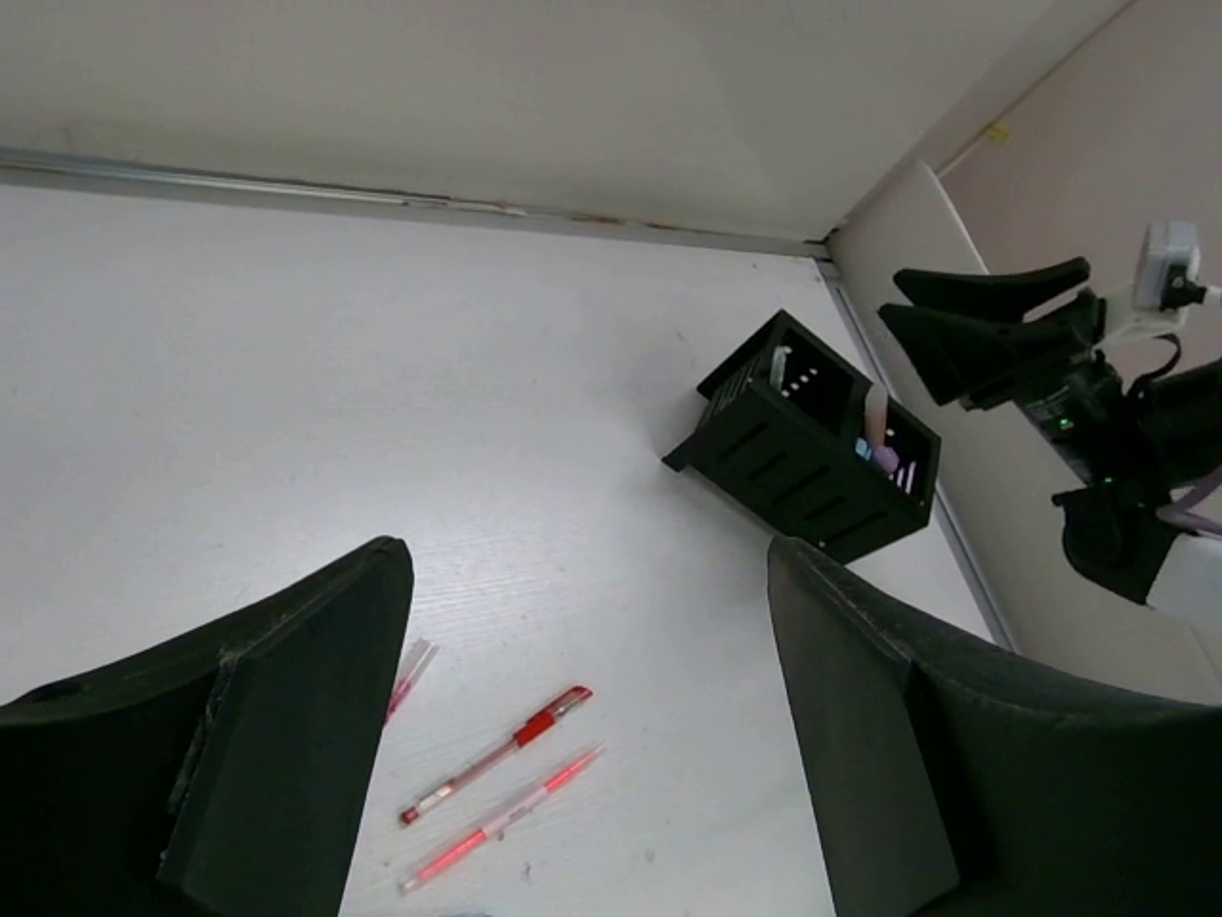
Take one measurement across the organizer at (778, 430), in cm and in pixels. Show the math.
Real size ≈ 22.3 cm
Edge pixels: (711, 375), (905, 534)
Apparent size = sqrt((905 - 711)^2 + (534 - 375)^2) = 251 px
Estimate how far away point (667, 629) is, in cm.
59.0
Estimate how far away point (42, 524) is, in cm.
41.8
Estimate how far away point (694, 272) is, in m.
0.802
